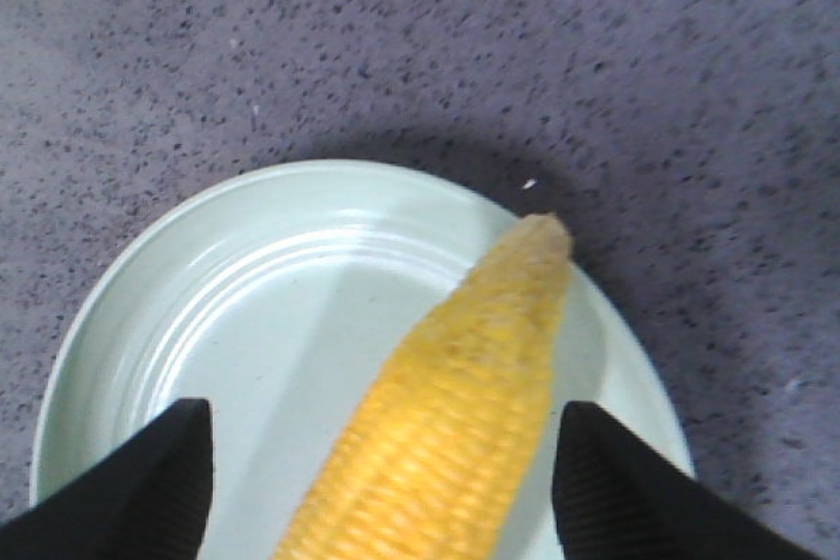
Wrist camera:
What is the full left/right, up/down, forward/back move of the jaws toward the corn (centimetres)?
left 0.1 cm, then down 3.8 cm, then forward 1.9 cm
